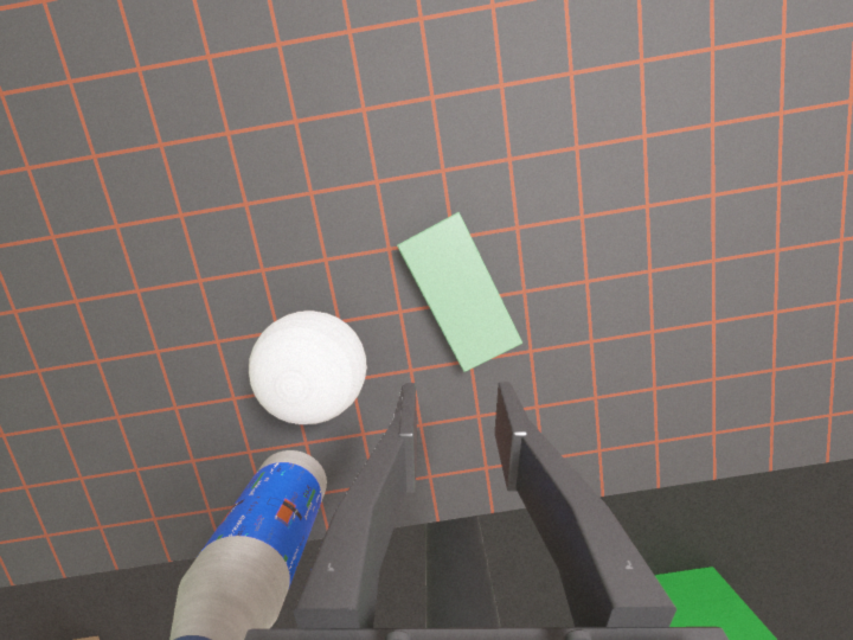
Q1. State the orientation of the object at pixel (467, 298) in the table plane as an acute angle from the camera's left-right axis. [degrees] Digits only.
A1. 62

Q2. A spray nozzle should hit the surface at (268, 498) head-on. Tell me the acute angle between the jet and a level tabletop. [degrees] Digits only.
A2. 0

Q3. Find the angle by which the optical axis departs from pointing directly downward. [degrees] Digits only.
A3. 12

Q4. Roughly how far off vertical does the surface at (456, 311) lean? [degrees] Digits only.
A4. 90

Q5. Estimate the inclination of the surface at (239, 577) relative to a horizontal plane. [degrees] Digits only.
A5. 66

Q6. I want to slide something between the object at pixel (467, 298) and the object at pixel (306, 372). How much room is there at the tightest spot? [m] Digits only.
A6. 0.049

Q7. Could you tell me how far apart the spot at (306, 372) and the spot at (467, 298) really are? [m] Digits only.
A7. 0.107

